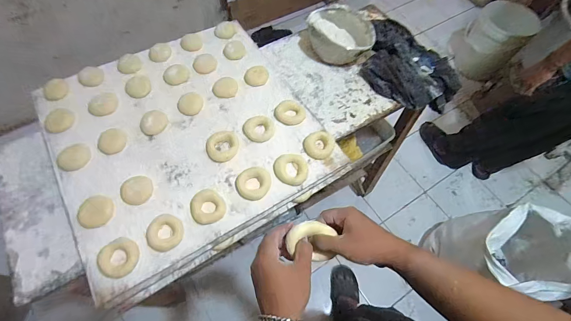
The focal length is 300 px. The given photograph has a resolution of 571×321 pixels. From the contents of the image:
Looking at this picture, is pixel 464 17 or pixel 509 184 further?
pixel 464 17

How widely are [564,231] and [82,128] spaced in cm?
155.8

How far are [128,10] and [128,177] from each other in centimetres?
145.9

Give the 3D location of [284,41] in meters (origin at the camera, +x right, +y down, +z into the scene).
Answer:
(-0.002, -0.388, 0.989)

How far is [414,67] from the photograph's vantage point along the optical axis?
0.89 meters

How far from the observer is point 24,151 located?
0.74 m

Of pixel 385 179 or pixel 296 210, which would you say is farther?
pixel 385 179

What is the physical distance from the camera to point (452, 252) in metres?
1.26

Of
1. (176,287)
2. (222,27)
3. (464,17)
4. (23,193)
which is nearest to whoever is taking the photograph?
(23,193)

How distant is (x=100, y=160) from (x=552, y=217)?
1.47 metres

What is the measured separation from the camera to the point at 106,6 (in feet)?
5.30

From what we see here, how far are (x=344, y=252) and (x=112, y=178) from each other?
0.52 metres

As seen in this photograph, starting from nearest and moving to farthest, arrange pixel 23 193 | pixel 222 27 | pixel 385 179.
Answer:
pixel 23 193 < pixel 222 27 < pixel 385 179

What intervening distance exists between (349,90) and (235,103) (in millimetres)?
335

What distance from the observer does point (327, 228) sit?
0.45 metres

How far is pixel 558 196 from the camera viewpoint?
170.5 centimetres

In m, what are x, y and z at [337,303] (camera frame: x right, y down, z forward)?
(0.230, 0.627, 1.331)

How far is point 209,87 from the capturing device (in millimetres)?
794

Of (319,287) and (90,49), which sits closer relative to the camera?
(319,287)

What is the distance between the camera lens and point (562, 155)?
1.77m

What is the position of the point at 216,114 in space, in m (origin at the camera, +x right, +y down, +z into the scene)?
(-0.170, -0.114, 0.754)

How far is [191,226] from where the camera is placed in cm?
61.5

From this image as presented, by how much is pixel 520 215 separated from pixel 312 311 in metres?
0.90
